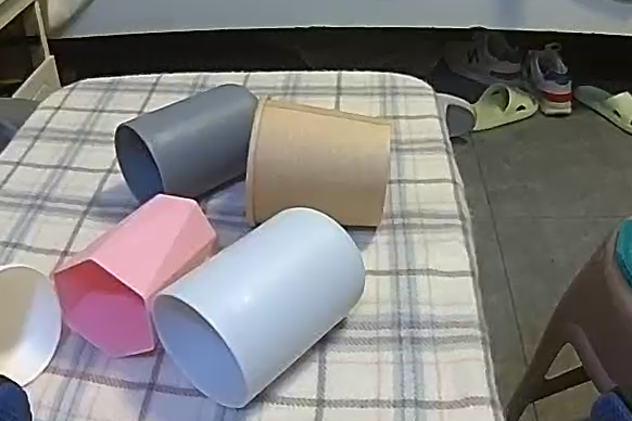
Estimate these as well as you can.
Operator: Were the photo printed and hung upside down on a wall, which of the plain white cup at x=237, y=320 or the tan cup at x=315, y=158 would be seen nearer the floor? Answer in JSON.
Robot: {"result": "the tan cup"}
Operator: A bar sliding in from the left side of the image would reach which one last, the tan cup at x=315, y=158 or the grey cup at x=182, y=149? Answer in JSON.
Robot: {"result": "the tan cup"}
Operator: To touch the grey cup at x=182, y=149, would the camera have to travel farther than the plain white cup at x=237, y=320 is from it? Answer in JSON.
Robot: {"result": "yes"}
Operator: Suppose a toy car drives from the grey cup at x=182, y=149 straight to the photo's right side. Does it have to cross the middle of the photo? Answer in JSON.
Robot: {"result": "yes"}
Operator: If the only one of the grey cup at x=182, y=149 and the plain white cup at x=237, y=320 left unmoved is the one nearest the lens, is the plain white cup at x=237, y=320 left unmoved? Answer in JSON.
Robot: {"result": "yes"}
